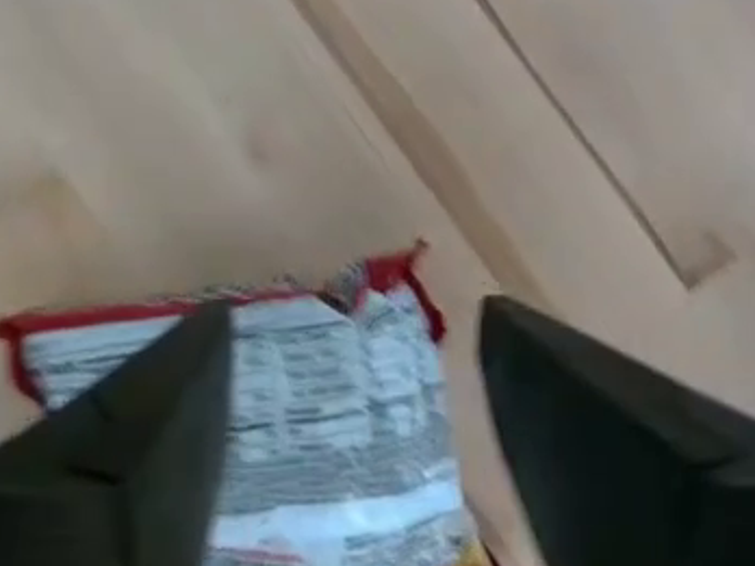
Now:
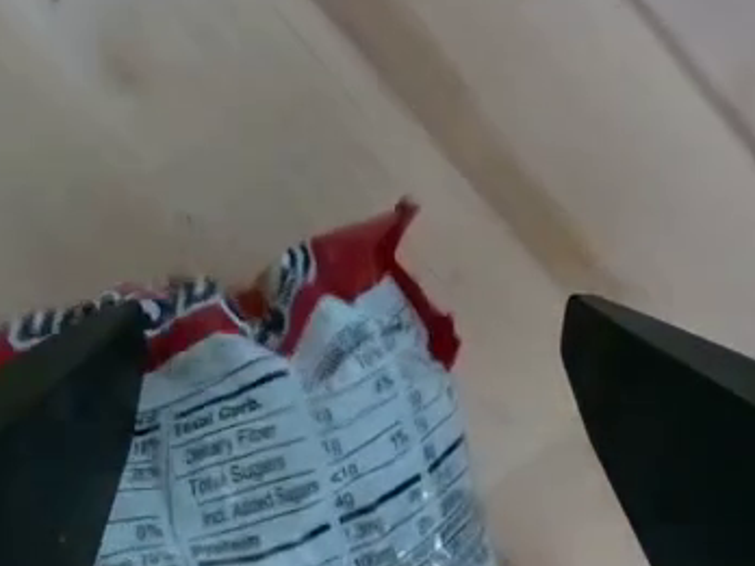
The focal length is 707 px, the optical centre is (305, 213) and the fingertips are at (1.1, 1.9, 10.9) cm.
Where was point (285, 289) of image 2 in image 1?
[345, 288]
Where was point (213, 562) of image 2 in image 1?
[295, 420]
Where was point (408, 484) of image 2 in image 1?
[408, 398]
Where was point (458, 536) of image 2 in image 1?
[433, 436]
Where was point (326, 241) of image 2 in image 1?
[371, 262]
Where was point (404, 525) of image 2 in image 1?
[403, 420]
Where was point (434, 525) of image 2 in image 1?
[419, 424]
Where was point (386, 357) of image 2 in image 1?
[404, 323]
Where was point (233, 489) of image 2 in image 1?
[309, 380]
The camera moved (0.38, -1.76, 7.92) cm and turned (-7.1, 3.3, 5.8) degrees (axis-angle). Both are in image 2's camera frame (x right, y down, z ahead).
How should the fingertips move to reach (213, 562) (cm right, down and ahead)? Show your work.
In image 1: (295, 420)
Lens distortion: small
With the camera's turn undone = (295, 420) rotated by (7.1, -3.3, -5.8) degrees = (271, 330)
Disparity in y = 330 - 562 = -232 px
Pixels from centre = 330 - 213 = 117 px
Depth = (focal length * move down - pixels from centre * move ahead) / disparity = (707 * (-1.76) - 117 * 7.92) / (-232) = (-1244.32 - 926.64) / (-232) = -2170.96 / (-232) = 9.4 cm
Right of the camera = (x - centre x) * depth / focal length = (213 - 305) * 9.4 / 707 = -1.2 cm
Down from the camera = (y - centre y) * depth / focal length = (562 - 213) * 9.4 / 707 = 4.6 cm
From the fingertips = (right, down, depth) - fingertips = (-1.2, 4.6, 9.4) - (1.1, 1.9, 10.9) = (-2.3, 2.7, -1.5) cm
Is that point where the fingertips would close? no
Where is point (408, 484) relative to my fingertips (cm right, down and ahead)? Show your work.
In image 1: (408, 398)
Lens distortion: small
With the camera's turn undone = (408, 398) rotated by (7.1, -3.3, -5.8) degrees = (378, 297)
Disparity in y = 297 - 484 = -187 px
Pixels from centre = 297 - 213 = 84 px
Depth = (focal length * move down - pixels from centre * move ahead) / disparity = (707 * (-1.76) - 84 * 7.92) / (-187) = (-1244.32 - 665.28) / (-187) = -1909.6 / (-187) = 10.2 cm
Right of the camera = (x - centre x) * depth / focal length = (408 - 305) * 10.2 / 707 = 1.5 cm
Down from the camera = (y - centre y) * depth / focal length = (484 - 213) * 10.2 / 707 = 3.9 cm
From the fingertips = (right, down, depth) - fingertips = (1.5, 3.9, 10.2) - (1.1, 1.9, 10.9) = (0.4, 2.0, -0.7) cm
Is that point where the fingertips would close? maybe
